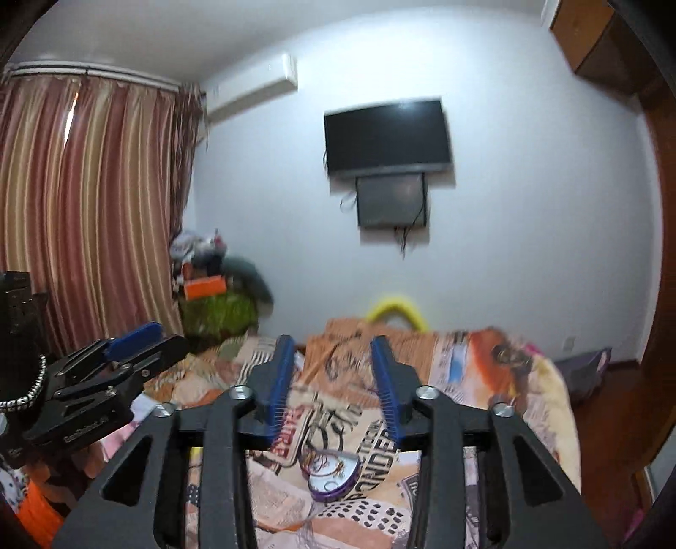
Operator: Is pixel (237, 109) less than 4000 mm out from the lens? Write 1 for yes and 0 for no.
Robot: 1
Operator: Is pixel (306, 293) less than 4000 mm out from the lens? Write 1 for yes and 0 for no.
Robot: 1
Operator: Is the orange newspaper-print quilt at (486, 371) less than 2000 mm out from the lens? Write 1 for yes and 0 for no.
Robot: 1
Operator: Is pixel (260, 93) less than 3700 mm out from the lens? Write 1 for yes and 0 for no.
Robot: 1
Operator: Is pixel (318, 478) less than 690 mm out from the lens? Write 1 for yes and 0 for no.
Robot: 1
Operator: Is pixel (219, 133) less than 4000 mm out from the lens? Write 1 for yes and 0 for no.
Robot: 1
